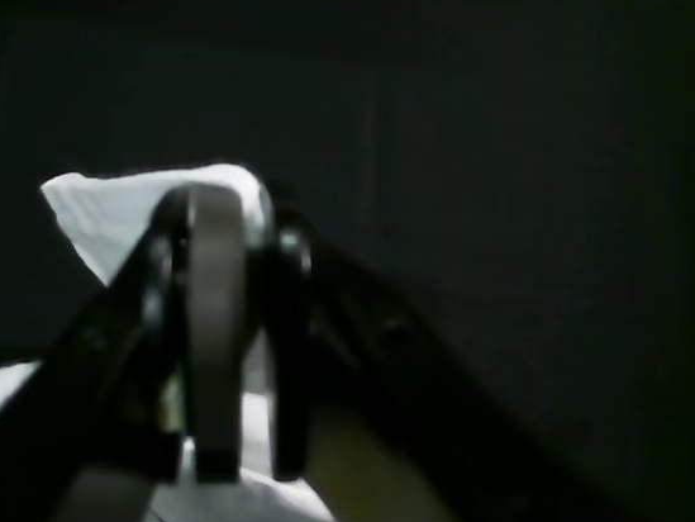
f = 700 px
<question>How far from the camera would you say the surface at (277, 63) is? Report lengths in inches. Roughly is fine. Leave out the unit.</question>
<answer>15</answer>
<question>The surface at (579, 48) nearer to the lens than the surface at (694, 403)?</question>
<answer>no</answer>
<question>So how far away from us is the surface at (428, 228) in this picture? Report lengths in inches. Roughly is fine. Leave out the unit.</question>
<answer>15</answer>
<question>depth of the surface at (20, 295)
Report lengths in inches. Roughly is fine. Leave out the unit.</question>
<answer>12</answer>
